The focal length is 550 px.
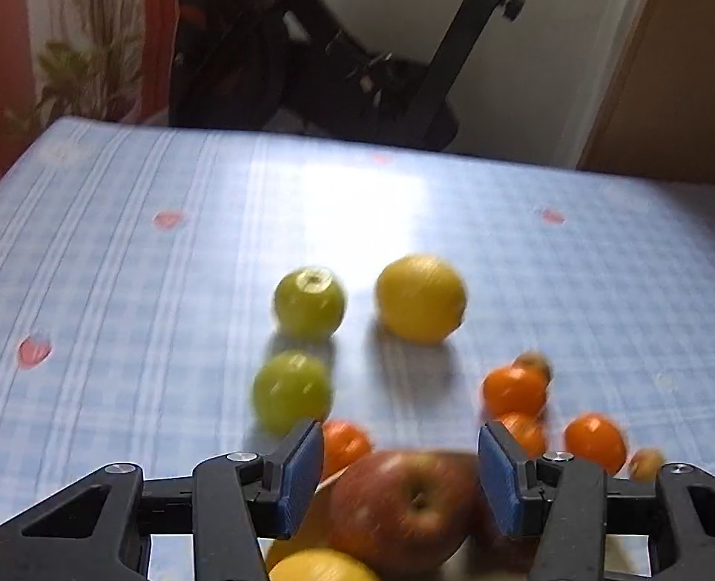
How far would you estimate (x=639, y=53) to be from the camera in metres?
0.609

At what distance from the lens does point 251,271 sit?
15.62 inches

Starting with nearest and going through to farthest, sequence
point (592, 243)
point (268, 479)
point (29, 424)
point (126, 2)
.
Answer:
point (268, 479) < point (29, 424) < point (592, 243) < point (126, 2)

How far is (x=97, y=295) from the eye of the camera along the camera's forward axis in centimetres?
35.6

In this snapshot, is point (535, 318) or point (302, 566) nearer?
point (302, 566)

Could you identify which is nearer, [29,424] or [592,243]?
[29,424]

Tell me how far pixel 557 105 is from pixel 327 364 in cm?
116.2

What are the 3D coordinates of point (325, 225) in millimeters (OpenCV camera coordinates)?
(-26, -52, 448)

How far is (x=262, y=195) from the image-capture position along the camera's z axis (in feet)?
1.535

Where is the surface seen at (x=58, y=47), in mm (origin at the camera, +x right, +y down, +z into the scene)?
(-522, -414, 790)

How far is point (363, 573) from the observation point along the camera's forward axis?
20.2 centimetres

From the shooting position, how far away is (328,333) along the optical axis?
34.2 cm

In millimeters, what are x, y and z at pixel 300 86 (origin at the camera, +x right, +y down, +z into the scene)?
(-132, -453, 1175)

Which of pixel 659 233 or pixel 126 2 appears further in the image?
pixel 126 2

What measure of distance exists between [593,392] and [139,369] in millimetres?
299

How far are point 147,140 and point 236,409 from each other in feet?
1.101

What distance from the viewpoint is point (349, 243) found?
43.5cm

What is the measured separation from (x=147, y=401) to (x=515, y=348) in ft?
0.809

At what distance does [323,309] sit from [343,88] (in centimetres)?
89.3

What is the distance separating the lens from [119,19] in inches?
35.21

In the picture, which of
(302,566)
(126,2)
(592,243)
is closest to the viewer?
(302,566)

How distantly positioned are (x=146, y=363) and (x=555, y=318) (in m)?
0.293

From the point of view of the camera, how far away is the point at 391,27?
4.207ft
